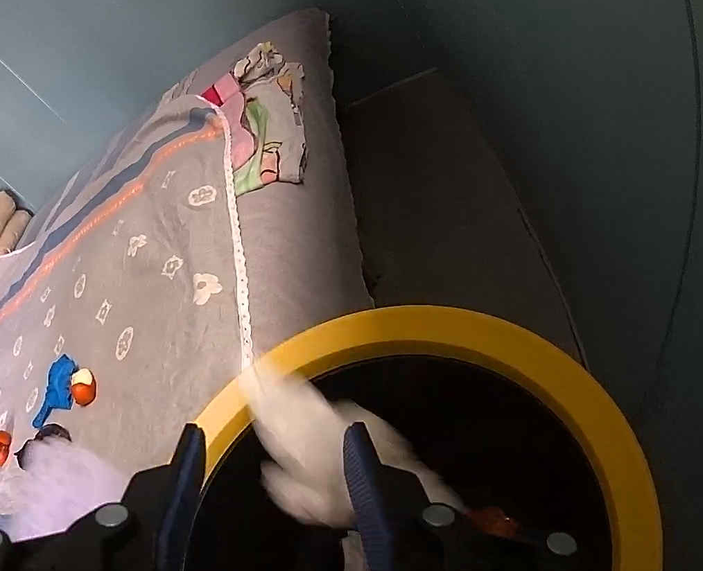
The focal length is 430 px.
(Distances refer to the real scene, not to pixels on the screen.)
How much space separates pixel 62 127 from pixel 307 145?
5.431ft

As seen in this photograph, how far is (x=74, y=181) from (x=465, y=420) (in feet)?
6.446

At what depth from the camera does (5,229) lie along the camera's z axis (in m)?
1.638

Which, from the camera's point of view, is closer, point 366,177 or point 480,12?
point 480,12

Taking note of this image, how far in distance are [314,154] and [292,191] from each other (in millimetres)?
108

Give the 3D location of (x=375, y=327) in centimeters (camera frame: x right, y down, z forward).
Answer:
(1.3, 2.3, 23.3)

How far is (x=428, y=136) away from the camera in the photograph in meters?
1.290

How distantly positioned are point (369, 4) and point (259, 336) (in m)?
1.464

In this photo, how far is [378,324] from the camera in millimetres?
233

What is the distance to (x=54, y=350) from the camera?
0.623 meters

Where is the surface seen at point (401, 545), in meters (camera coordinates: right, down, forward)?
(0.012, 0.051, 0.073)

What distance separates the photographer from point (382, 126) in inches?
57.44

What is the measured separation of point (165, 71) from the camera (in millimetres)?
1473

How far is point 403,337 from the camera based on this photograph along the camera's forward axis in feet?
0.738

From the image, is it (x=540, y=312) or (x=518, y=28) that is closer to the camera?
(x=518, y=28)

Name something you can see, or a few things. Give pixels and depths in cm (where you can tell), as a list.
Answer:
- blurred white tissue (307, 452)
- bin (619, 431): 14.4 cm

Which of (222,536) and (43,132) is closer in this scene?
(222,536)

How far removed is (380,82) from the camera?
5.250 feet
